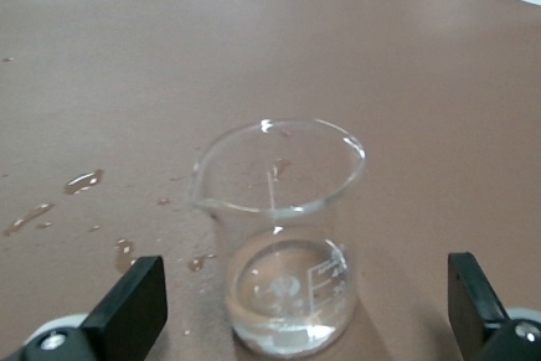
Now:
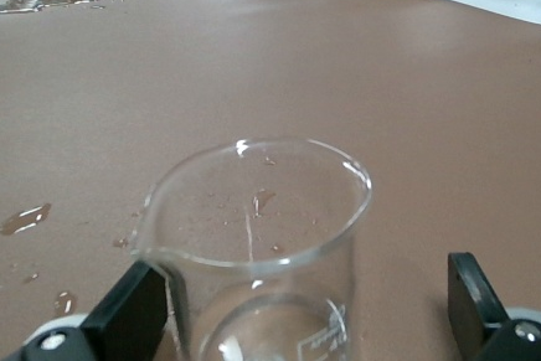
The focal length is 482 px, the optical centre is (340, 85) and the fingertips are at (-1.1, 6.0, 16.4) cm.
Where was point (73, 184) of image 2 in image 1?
[119, 153]
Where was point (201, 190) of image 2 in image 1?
[234, 159]
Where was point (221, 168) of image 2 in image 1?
[249, 142]
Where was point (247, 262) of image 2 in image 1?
[270, 209]
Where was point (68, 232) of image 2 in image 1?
[120, 192]
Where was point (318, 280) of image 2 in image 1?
[323, 230]
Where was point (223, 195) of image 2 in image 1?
[250, 163]
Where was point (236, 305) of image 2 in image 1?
[261, 247]
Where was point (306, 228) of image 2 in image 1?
[315, 191]
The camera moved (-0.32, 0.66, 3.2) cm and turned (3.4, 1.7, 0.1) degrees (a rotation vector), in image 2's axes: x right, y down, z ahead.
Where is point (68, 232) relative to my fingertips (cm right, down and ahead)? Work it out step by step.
Match in image 1: (120, 192)
Lens distortion: small
Corrected for the turn = (120, 192) rotated by (-3.4, -1.7, -0.1) degrees = (99, 225)
Shift in x = 99 - 68 = 31 px
Pixels from centre = 99 - 340 = -241 px
Depth = (focal length × move right - pixels from centre × move ahead) / shift = (482 × (-0.32) - (-241) × 3.2) / 31 = (-154.24 - (-771.2)) / 31 = 616.96 / 31 = 19.9 cm
Right of the camera = (x - centre x) × depth / focal length = (68 - 340) × 19.9 / 482 = -11.2 cm
Down from the camera = (y - centre y) × depth / focal length = (232 - 85) × 19.9 / 482 = 6.1 cm
Offset = (right, down, depth) - fingertips = (-11.2, 6.1, 19.9) - (-1.1, 6.0, 16.4) = (-10.1, 0.1, 3.5) cm
Between the fingers? no
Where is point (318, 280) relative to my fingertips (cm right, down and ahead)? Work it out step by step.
Match in image 1: (323, 230)
Lens distortion: small, but the shift is too small to rely on once the turn is undone
Depth ≈ 15.8 cm
Right of the camera = (x - centre x) × depth / focal length = (318 - 340) × 15.8 / 482 = -0.7 cm
Down from the camera = (y - centre y) × depth / focal length = (280 - 85) × 15.8 / 482 = 6.4 cm
Offset = (right, down, depth) - fingertips = (-0.7, 6.4, 15.8) - (-1.1, 6.0, 16.4) = (0.4, 0.4, -0.6) cm
Between the fingers? yes
